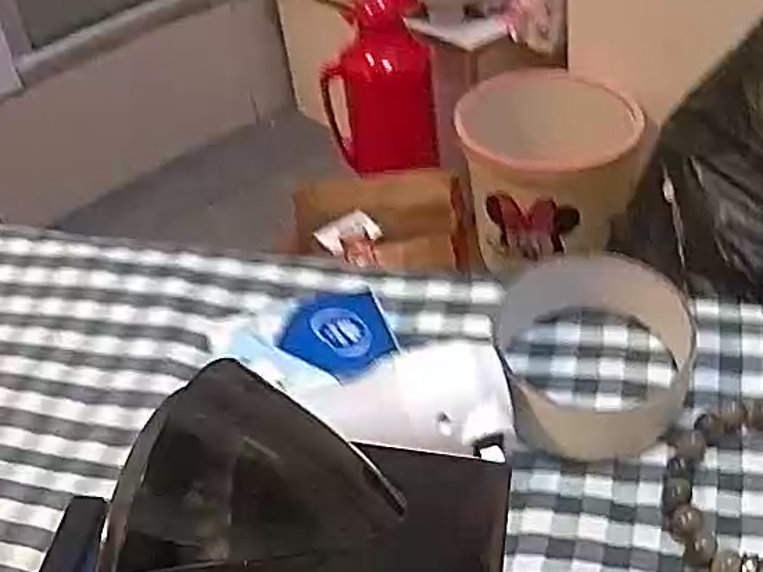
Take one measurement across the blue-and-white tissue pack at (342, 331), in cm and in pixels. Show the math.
Physical size ≈ 4.3 cm
Opposite edges: (291, 357), (382, 312)
Size in pixels = sqrt((382 - 291)^2 + (357 - 312)^2) = 102 px
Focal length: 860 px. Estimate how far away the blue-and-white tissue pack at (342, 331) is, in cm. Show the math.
Depth = focal length * physical size / size in pixels = 860 * 4.3 / 102 = 36.3 cm
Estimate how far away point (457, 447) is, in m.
0.291
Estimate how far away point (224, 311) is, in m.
0.394
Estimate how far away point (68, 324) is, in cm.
40.6
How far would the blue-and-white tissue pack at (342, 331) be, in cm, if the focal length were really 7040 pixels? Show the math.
Depth = focal length * physical size / size in pixels = 7040 * 4.3 / 102 = 296.8 cm
